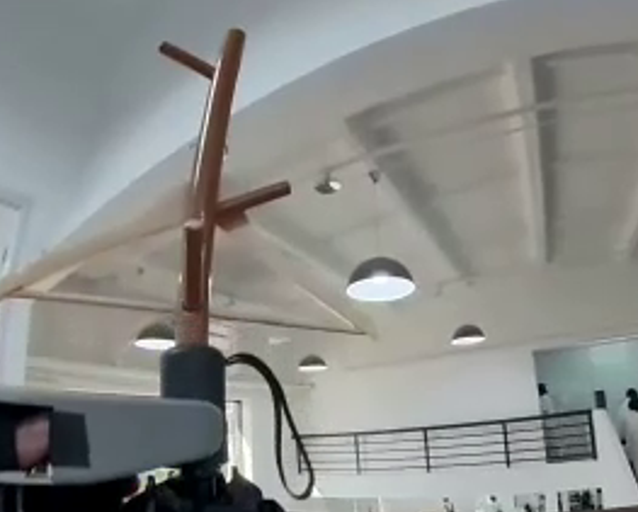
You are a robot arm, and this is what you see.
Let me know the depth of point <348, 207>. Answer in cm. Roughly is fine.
422 cm
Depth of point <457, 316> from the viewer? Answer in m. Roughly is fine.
5.76 m
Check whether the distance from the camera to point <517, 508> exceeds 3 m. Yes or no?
yes
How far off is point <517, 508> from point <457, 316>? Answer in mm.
3404 mm
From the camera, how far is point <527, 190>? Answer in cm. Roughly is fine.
384 cm
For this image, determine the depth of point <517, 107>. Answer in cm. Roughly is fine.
290 cm
